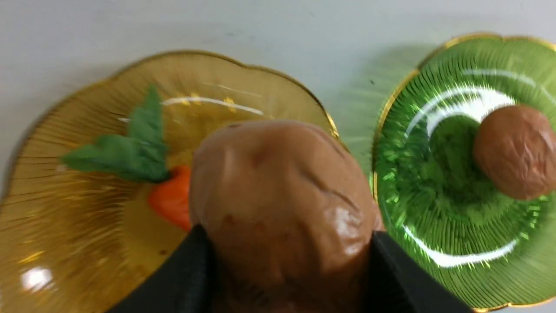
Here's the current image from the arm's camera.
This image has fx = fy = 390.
camera-to-point x=230, y=222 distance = 9.9 centimeters
how much farther point x=188, y=144 is than point x=290, y=246 = 20.7 centimeters
Distance (point x=290, y=246, point x=62, y=225) = 23.2 centimeters
lens-to-point x=97, y=34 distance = 32.3 centimeters
Euclidean distance point x=529, y=146 to point x=230, y=222 = 32.6 centimeters
point x=206, y=47 camera distance = 34.6 centimeters
camera range to point x=529, y=146 = 33.4 centimeters
distance from camera to point x=62, y=225 = 26.8 centimeters
